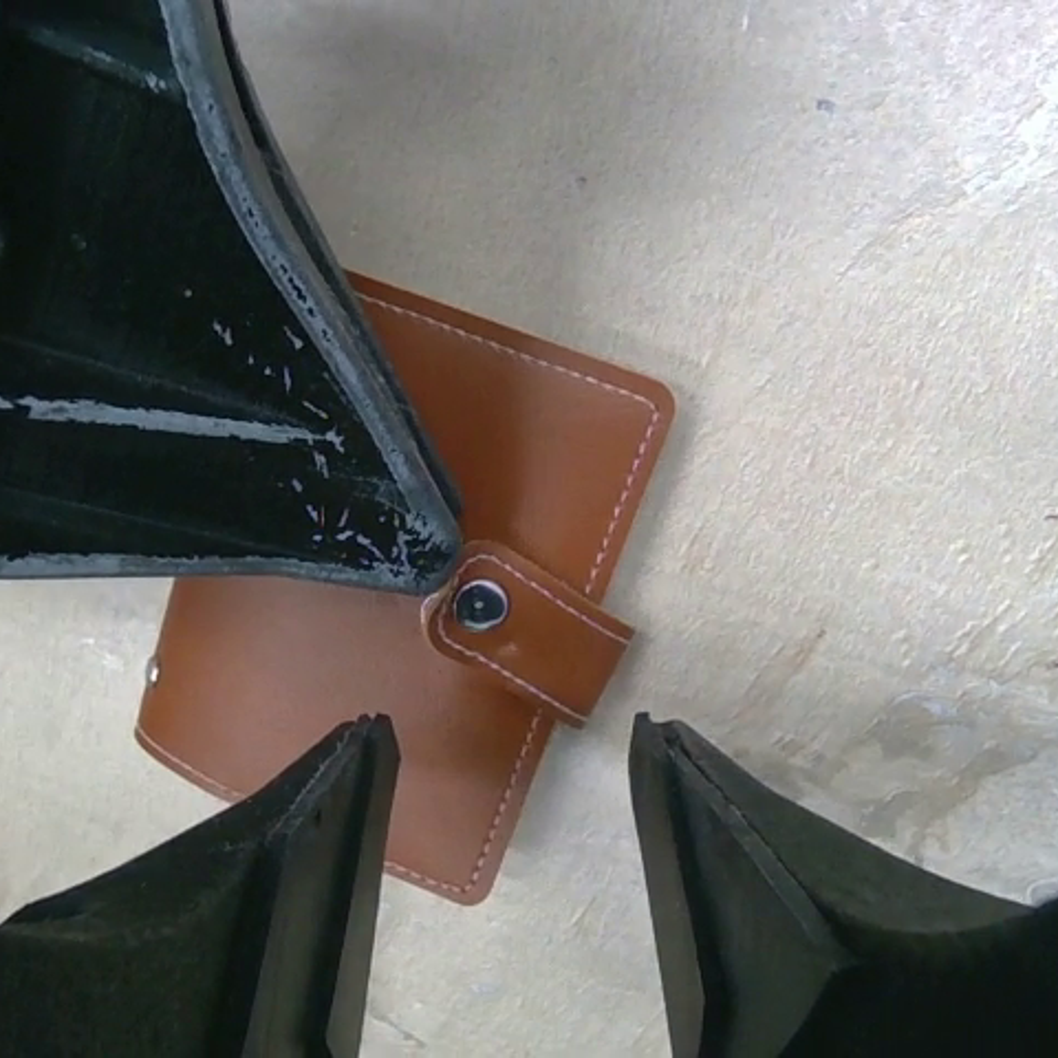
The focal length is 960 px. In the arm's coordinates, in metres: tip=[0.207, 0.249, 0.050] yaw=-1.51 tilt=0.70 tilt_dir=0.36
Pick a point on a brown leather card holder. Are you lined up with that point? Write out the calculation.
Brown leather card holder: pixel (479, 662)
Going straight down, the gripper lands at: (545, 673)
Offset right in the image ≈ -0.012 m
Offset up in the image ≈ 0.002 m
Image right, in the arm's axes = (cos(yaw), sin(yaw)) = (cos(-1.51), sin(-1.51)) = (0.061, -0.998)
Image up, in the arm's axes = (-sin(yaw), cos(yaw)) = (0.998, 0.061)
Move = offset right × image right + offset up × image up = -0.012 × (0.061, -0.998) + 0.002 × (0.998, 0.061) = (0.001, 0.012) m
New position = tip + move = (0.207, 0.249) + (0.001, 0.012) = (0.208, 0.261) m
Length of the move = √(0.001² + 0.012²) = 0.012 m
Lined up (within 0.02 m)? 0.012 < 0.02, so yes
